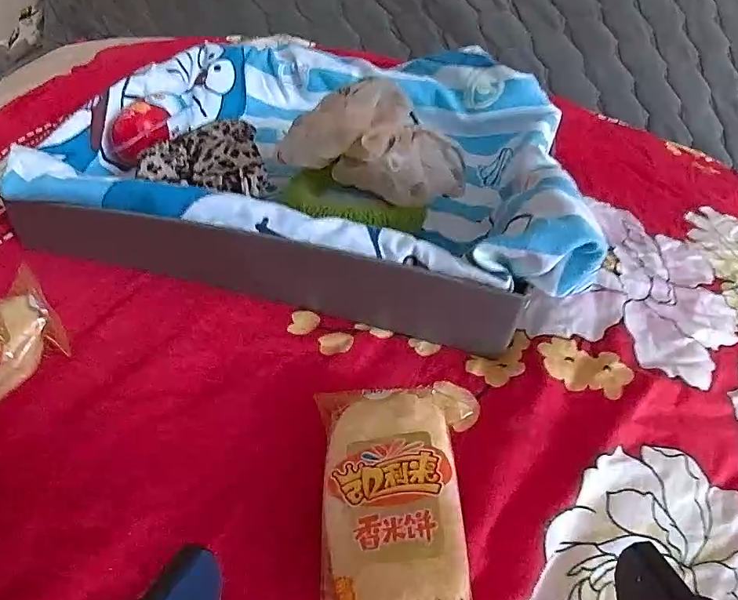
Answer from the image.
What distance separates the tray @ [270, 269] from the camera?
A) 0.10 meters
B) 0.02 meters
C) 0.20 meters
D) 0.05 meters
C
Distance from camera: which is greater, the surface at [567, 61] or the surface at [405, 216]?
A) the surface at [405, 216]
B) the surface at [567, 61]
B
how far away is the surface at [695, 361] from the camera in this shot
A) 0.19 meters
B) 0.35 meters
A
